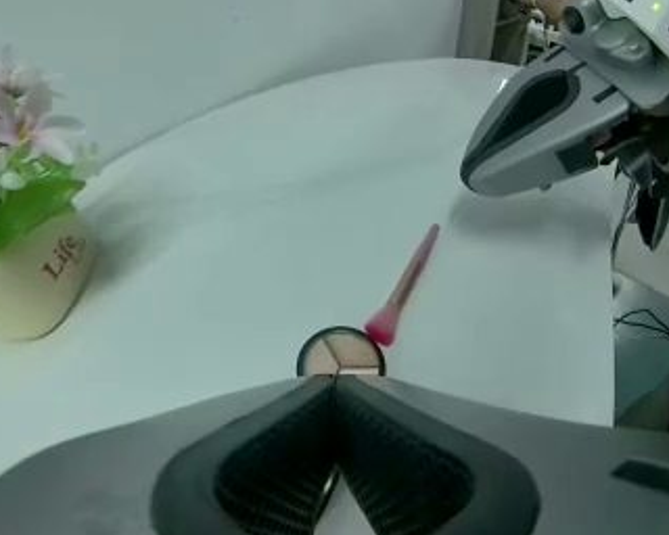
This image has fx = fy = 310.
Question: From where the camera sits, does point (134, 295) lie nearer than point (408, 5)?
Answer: Yes.

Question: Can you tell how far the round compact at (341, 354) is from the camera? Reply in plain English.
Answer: About 177 mm.

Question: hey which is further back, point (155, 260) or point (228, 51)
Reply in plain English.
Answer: Point (228, 51), by depth.

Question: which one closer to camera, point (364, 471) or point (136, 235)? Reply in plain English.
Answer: Point (364, 471) is closer to the camera.

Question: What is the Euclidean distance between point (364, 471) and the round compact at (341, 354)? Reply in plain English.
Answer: ~82 mm

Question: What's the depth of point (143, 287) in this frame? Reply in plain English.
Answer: Maybe 226 mm.

